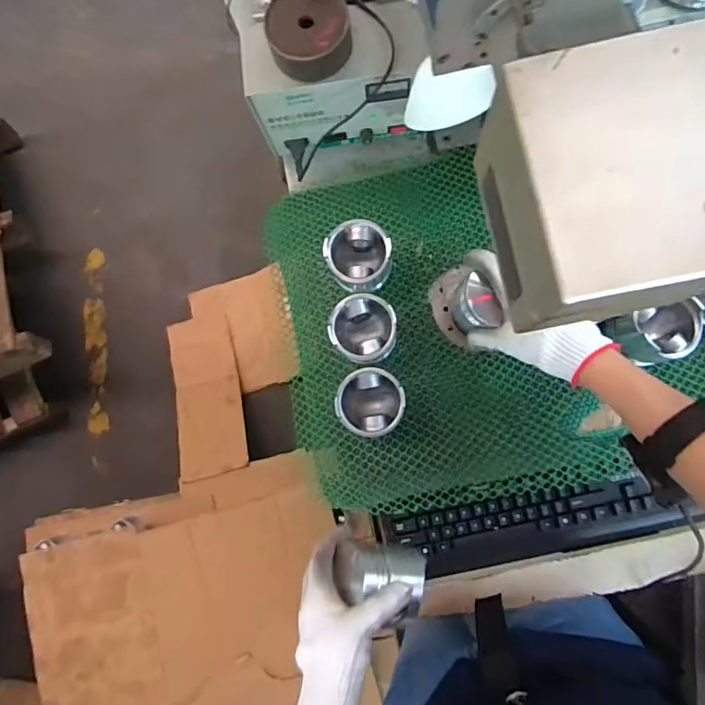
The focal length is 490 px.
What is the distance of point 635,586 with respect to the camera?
661mm

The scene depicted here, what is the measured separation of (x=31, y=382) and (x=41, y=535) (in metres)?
0.418

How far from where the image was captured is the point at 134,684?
3.833 feet

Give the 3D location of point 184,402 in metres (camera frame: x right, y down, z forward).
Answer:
(-0.469, 0.137, 1.397)

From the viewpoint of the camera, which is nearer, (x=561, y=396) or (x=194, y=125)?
(x=561, y=396)

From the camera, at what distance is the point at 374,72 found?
0.537 metres

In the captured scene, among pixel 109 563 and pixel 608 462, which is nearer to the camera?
pixel 608 462

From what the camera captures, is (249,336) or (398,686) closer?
(398,686)

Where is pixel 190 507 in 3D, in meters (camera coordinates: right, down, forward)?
(-0.405, 0.385, 1.261)

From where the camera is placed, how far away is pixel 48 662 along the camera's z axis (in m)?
1.172

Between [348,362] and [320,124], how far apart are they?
31.6 centimetres

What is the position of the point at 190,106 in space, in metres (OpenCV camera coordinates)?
(-0.632, -0.964, 1.890)

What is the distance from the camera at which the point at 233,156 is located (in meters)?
1.974

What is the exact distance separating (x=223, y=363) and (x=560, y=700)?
45.43 inches

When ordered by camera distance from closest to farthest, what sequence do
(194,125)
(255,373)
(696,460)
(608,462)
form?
(696,460), (608,462), (255,373), (194,125)

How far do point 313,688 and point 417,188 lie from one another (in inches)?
22.14

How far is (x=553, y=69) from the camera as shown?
211mm

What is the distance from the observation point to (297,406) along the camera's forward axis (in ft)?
2.094

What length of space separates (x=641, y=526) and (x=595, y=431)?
166 mm

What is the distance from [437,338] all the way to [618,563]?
0.397 metres

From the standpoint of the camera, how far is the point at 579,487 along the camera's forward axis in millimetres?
662

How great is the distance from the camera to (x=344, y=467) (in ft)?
2.022

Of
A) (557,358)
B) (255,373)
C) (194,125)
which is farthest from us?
(194,125)
